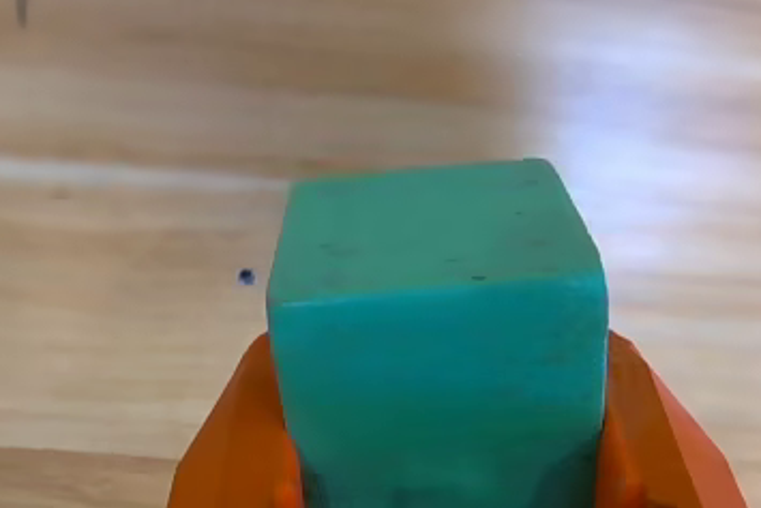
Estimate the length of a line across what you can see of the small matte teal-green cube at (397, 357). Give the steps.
Physical span ≈ 4.3 cm
Edges: (276, 367), (605, 340)
Apparent span = √((605 − 276)² + (367 − 340)²) = 330 px
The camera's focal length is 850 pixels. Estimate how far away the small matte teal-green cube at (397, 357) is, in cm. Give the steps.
Depth = focal length × physical span / apparent span = 850 × 4.3 / 330 = 11.1 cm
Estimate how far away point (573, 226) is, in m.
0.12
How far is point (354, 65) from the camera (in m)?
0.17
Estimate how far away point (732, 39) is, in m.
0.16
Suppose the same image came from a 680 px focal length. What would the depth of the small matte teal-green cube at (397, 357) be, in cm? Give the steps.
Depth = focal length × physical span / apparent span = 680 × 4.3 / 330 = 8.9 cm
